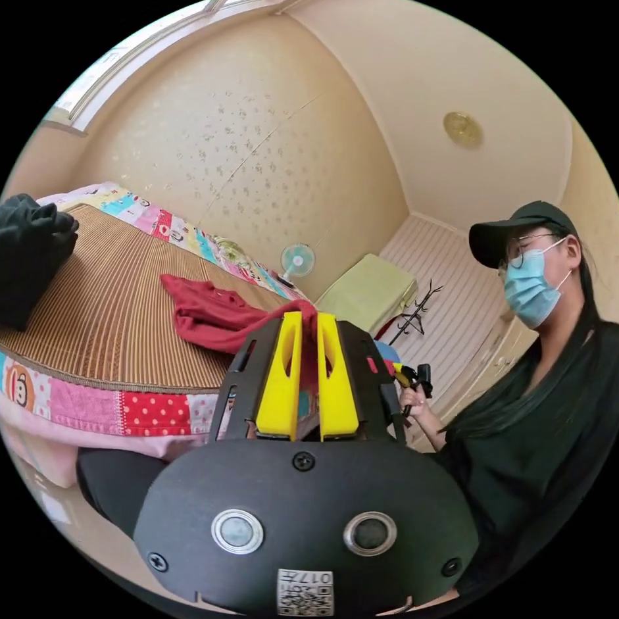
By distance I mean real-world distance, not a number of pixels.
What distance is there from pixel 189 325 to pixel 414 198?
397.6 centimetres

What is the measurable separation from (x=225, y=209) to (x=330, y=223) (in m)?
1.297

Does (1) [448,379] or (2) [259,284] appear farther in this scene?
(1) [448,379]

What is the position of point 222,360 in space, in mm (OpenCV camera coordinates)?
(-222, 127, 431)

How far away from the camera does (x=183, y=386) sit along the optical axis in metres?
0.291

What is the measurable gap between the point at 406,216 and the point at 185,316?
4004 millimetres

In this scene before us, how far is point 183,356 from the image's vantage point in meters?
0.353

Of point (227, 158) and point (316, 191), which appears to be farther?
point (316, 191)

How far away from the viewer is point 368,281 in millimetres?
2731

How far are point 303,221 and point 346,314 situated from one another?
1.398 metres

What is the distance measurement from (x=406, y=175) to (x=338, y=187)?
157.6 cm

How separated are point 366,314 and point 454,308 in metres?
1.499

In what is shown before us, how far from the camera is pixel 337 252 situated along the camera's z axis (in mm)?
2576

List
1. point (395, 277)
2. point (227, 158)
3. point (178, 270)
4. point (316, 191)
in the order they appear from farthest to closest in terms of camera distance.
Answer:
point (395, 277), point (316, 191), point (227, 158), point (178, 270)

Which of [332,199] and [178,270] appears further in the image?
[332,199]

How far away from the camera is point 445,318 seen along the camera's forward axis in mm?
2450

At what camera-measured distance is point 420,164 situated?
2.027 meters

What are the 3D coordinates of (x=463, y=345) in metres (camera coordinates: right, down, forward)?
(2.345, 0.530, 2.207)

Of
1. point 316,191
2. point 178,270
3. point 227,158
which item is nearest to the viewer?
point 178,270

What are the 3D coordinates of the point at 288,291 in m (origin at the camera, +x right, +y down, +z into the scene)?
(-0.208, -0.182, 1.822)

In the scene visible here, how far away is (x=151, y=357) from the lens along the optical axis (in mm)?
286

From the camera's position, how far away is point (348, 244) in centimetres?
262.4
